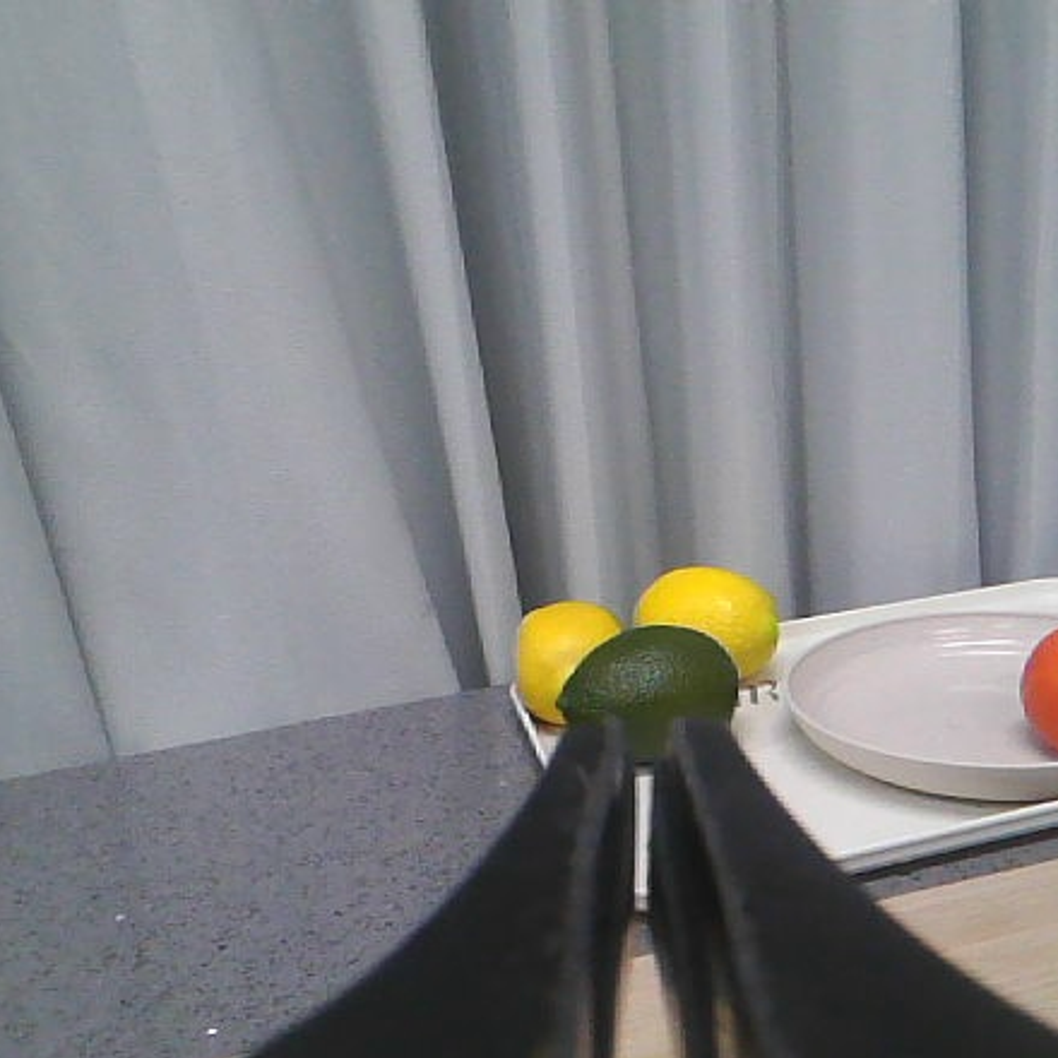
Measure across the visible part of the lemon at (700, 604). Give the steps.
Real size ≈ 7.6 cm
Edge pixels: (654, 580), (776, 644)
Size in pixels = √((776 - 654)² + (644 - 580)²) = 138 px
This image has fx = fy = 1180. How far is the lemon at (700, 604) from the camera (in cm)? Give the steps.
Depth = focal length × real size / size in pixels = 1180 × 7.6 / 138 = 65.0 cm
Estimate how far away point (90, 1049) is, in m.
0.403
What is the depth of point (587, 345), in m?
0.697
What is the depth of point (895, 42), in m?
0.695
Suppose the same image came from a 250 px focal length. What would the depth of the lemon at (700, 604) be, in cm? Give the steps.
Depth = focal length × real size / size in pixels = 250 × 7.6 / 138 = 13.8 cm
